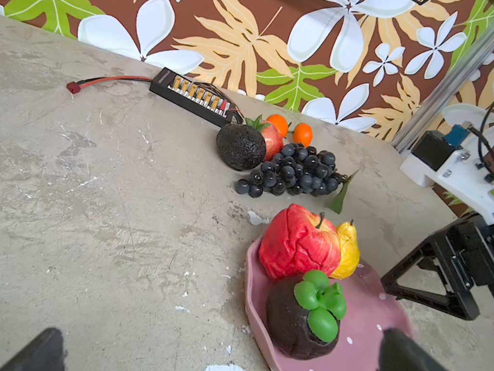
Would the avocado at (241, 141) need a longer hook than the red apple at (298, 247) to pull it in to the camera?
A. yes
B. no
A
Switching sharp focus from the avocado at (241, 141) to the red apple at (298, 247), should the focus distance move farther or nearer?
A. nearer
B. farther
A
